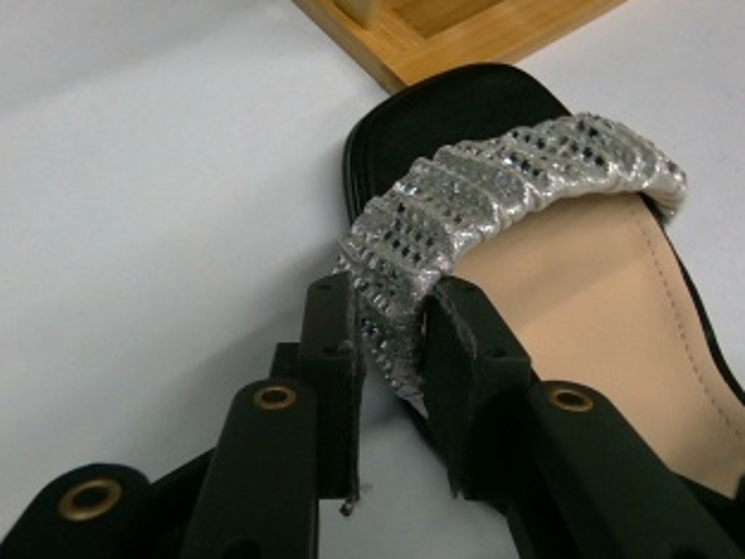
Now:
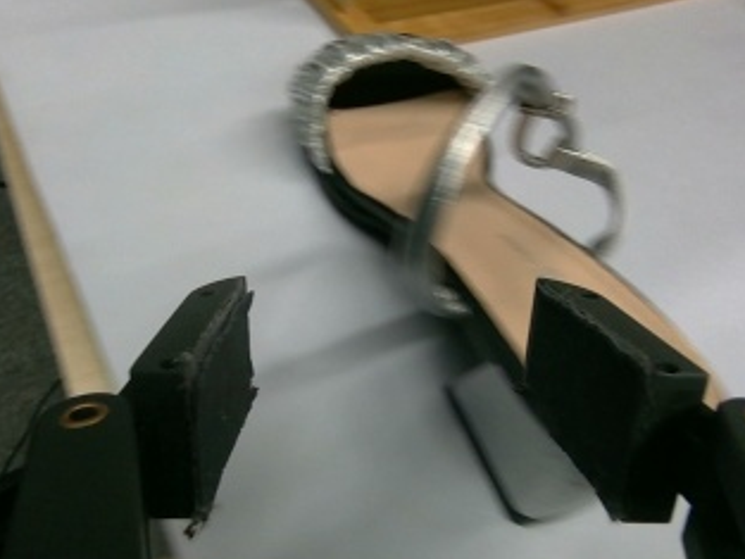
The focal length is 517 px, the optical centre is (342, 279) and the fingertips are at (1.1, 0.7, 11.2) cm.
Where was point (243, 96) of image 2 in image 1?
[234, 246]
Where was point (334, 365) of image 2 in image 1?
out of view
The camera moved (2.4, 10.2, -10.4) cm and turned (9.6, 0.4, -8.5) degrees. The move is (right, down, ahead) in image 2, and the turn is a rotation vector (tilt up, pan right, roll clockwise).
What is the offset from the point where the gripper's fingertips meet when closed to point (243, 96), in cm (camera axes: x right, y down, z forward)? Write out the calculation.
Same point in image 1: (234, 246)
Lens distortion: small
With the camera's turn undone = (234, 246) rotated by (-9.6, -0.4, 8.5) degrees = (230, 317)
Shift in y = 317 − 96 = 221 px
Pixels from centre = 317 − 279 = 38 px
Depth = (focal length × move down − pixels from centre × move ahead) / shift = (517 × 10.2 − 38 × (-10.4)) / 221 = (5273.4 − (-395.2)) / 221 = 5668.6 / 221 = 25.6 cm
Right of the camera = (x − centre x) × depth / focal length = (243 − 342) × 25.6 / 517 = -4.9 cm
Down from the camera = (y − centre y) × depth / focal length = (96 − 279) × 25.6 / 517 = -9.1 cm
From the fingertips = (right, down, depth) − fingertips = (-4.9, -9.1, 25.6) − (1.1, 0.7, 11.2) = (-6.0, -9.8, 14.4) cm
If I closed now, would that point be between the fingertips? no
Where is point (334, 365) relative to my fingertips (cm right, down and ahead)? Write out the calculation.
Same point in image 1: out of view, so can't triangulate
Depth by eye ≈ 18.3 cm
Right of the camera = (x − centre x) × depth / focal length = (334 − 342) × 18.3 / 517 = -0.3 cm
Down from the camera = (y − centre y) × depth / focal length = (365 − 279) × 18.3 / 517 = 3.0 cm
From the fingertips = (right, down, depth) − fingertips = (-0.3, 3.0, 18.3) − (1.1, 0.7, 11.2) = (-1.4, 2.3, 7.1) cm
If I closed now, would that point be between the fingertips? no
